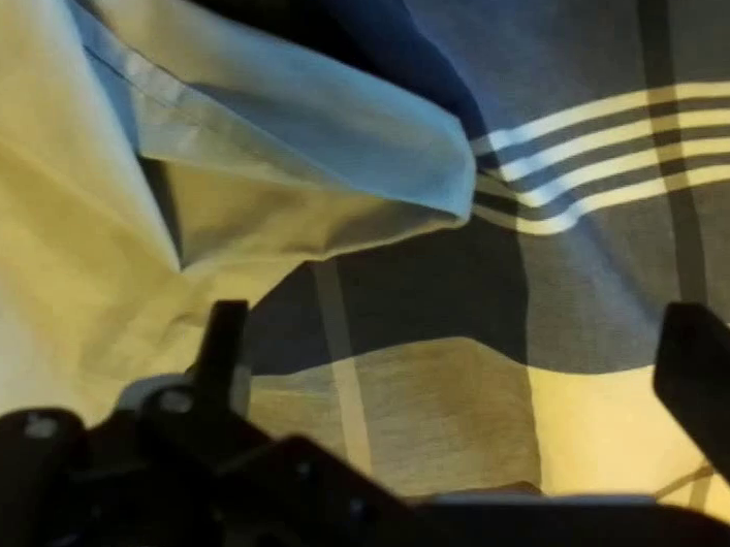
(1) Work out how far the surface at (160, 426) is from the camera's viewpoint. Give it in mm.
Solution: Looks like 108 mm.
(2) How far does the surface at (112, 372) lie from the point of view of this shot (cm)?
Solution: Close to 29.5 cm.
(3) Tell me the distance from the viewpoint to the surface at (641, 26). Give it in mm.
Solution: About 244 mm from the camera.
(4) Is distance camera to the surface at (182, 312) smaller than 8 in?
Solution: No.
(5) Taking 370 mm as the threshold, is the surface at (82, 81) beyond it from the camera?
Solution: No.
